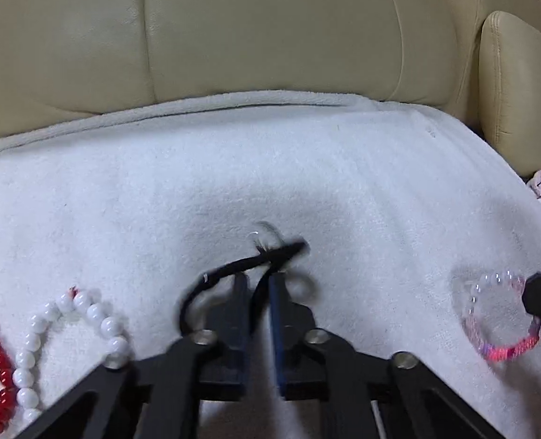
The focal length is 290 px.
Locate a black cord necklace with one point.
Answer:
(250, 261)

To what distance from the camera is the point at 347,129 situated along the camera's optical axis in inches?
9.22

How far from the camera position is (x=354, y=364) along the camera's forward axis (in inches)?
2.72

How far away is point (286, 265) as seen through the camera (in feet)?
0.44

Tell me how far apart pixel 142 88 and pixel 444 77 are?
412mm

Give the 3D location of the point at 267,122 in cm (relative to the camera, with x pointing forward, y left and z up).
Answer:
(22.4, 0.2, 7.8)

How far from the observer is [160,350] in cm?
10.4

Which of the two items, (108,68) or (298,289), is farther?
(108,68)

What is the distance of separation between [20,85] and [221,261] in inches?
9.70

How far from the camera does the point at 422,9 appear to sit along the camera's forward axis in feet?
0.91

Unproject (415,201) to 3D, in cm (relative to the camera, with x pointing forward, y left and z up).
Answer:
(18.8, -10.4, 1.2)

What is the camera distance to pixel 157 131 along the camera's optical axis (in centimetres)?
20.1

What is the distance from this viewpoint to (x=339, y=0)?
8.80 inches

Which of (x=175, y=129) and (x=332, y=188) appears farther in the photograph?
(x=175, y=129)

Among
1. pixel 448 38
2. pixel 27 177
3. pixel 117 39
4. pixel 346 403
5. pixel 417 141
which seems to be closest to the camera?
pixel 346 403

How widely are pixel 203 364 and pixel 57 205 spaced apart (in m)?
0.14

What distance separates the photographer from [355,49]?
0.824 ft

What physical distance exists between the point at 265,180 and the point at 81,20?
8.25 inches
